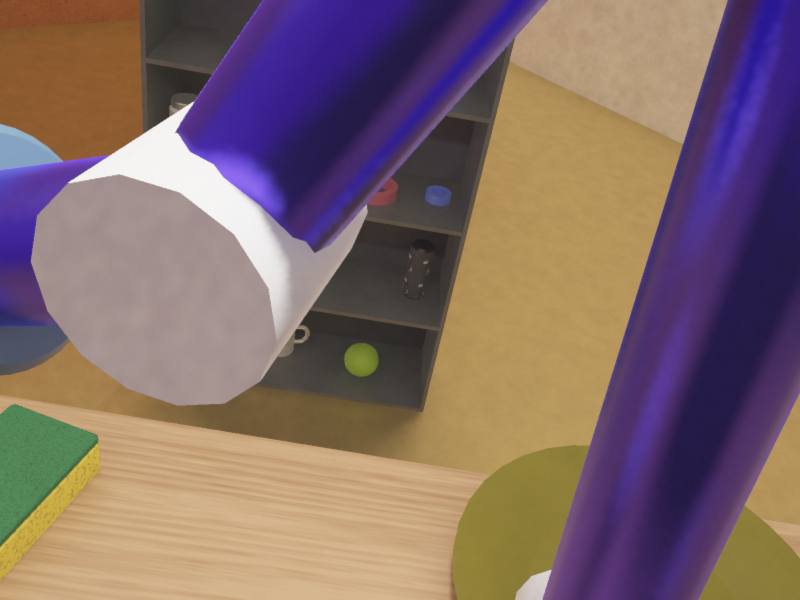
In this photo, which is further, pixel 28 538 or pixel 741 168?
pixel 28 538

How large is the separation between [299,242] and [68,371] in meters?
1.766

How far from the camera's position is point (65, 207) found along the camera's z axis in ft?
0.490

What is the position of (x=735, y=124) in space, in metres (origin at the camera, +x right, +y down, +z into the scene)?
(0.063, -0.033, 0.146)

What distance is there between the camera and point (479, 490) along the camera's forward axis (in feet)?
1.814

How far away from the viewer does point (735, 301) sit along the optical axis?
158 mm

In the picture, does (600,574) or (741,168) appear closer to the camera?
(741,168)

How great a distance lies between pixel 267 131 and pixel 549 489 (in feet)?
1.597

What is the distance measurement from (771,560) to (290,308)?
1.707 ft

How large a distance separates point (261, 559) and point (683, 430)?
0.388 m

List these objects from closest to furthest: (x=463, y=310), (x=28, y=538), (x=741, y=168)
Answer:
(x=741, y=168) < (x=28, y=538) < (x=463, y=310)

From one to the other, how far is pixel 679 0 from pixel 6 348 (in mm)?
3699

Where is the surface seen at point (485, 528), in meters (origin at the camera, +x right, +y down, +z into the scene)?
(0.059, 0.157, 0.534)

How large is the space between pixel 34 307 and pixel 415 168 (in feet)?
5.165

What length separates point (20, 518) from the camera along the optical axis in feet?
1.520

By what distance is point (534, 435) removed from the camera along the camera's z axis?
1837 mm

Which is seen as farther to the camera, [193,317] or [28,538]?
[28,538]

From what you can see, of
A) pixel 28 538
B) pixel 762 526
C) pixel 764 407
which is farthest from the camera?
pixel 762 526

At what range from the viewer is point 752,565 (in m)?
0.552

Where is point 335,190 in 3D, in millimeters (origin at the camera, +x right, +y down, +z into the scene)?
(-13, -21, 152)

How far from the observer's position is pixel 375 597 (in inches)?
19.55

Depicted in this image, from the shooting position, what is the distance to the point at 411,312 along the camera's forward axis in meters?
1.726

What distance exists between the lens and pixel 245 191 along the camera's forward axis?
0.150 metres
